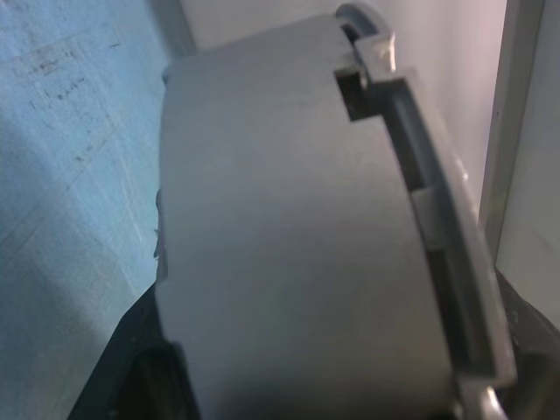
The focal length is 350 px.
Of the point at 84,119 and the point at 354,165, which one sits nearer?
the point at 354,165

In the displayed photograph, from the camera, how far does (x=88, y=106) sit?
0.16 metres

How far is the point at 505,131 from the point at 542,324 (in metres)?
0.56

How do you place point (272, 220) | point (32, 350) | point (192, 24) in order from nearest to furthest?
point (272, 220) < point (32, 350) < point (192, 24)

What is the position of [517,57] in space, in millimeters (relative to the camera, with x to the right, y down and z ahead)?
(317, -209, 459)

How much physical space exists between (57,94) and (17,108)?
2.6cm

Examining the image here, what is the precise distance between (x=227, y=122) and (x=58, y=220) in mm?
94

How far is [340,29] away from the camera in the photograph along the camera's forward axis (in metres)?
0.07

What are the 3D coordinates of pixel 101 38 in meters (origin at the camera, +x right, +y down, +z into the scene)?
(-0.100, -0.097, 0.191)

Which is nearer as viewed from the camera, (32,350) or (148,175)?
(32,350)

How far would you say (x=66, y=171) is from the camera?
13.2cm

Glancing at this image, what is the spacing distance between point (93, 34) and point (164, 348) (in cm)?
18.4

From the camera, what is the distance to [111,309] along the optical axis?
13.9 centimetres

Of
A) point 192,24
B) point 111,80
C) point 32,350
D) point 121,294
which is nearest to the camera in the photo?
point 32,350

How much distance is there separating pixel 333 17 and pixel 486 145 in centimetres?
59.0

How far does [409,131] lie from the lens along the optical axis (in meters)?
0.06

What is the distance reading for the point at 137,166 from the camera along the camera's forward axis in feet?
0.64

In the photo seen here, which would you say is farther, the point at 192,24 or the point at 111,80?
the point at 192,24

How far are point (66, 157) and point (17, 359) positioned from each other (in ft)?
0.25

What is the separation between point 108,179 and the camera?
0.530ft

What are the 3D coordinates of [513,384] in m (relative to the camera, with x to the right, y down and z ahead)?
(0.043, 0.032, 0.064)

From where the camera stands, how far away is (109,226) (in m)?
0.15

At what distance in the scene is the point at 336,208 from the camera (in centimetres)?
5.5
